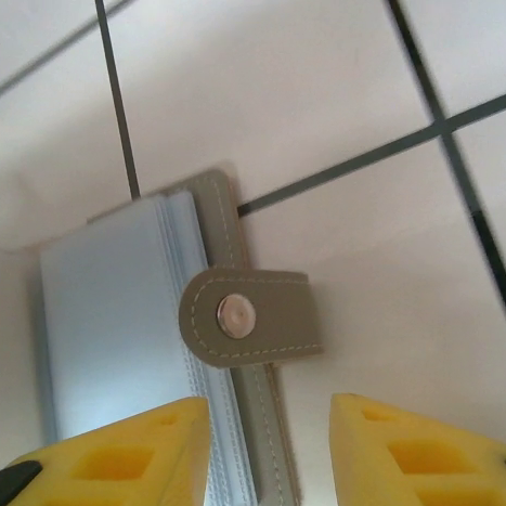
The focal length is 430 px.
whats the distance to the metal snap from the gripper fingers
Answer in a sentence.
Right now, the metal snap is 2.4 centimetres from the gripper tips.
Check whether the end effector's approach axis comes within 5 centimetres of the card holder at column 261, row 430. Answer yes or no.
yes
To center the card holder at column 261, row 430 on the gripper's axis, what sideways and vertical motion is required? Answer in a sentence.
Aligning the claw with the card holder at column 261, row 430 in the gripper frame takes 0.2 centimetres to the left and 2.3 centimetres down.
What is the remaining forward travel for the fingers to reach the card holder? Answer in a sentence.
The approach-axis offset between the TCP and the card holder is 1.7 centimetres.
